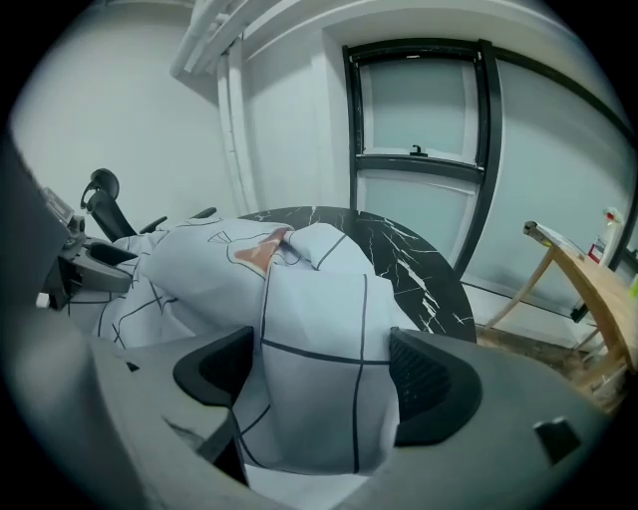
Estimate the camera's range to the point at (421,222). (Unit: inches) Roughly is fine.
38 inches

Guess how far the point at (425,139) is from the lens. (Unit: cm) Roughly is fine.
69 centimetres

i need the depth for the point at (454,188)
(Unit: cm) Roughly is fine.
72 centimetres

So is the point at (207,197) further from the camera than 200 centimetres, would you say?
no

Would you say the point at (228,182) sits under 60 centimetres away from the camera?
no

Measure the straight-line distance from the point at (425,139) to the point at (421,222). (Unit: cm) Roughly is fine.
56 centimetres

